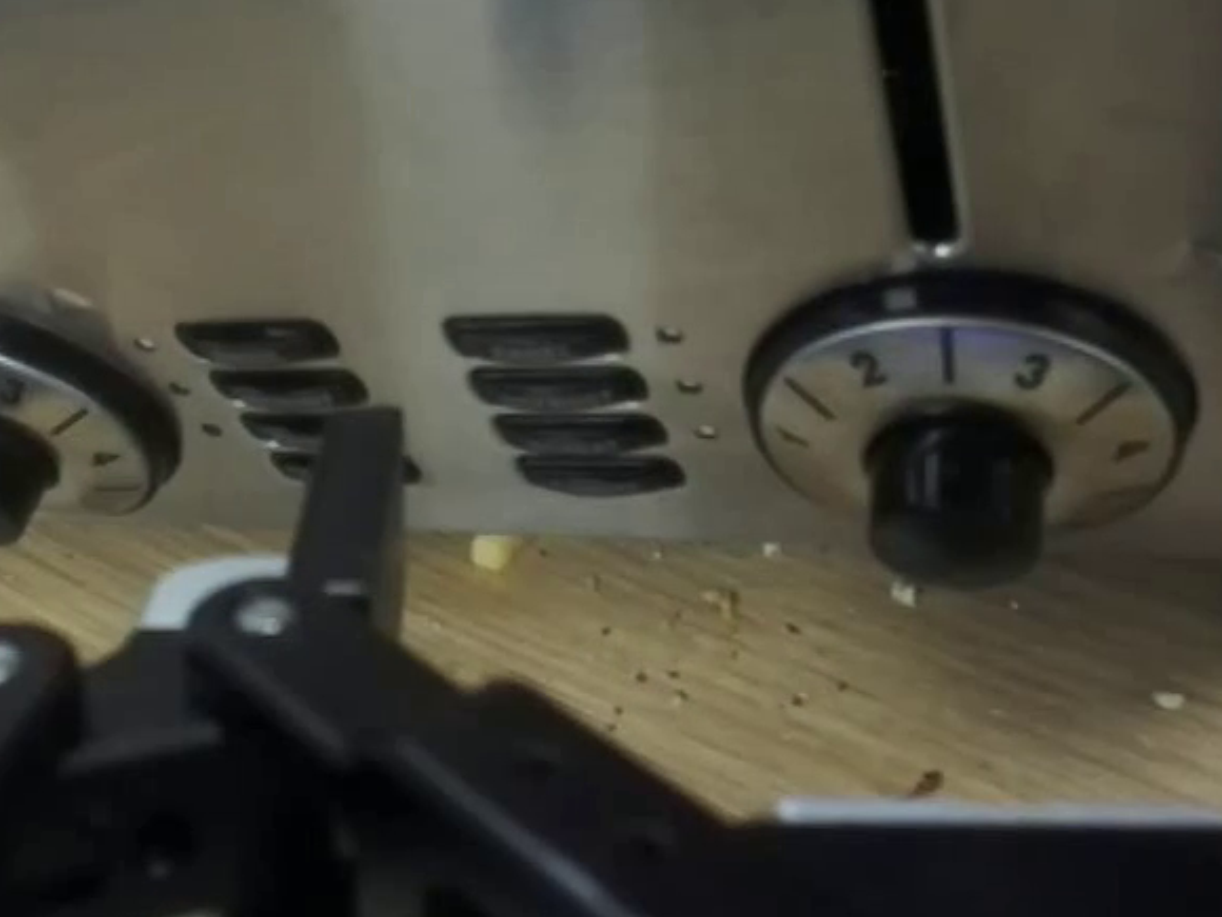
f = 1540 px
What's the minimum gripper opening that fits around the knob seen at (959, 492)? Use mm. approx. 19mm
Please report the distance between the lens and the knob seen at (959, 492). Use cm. approx. 17.1cm
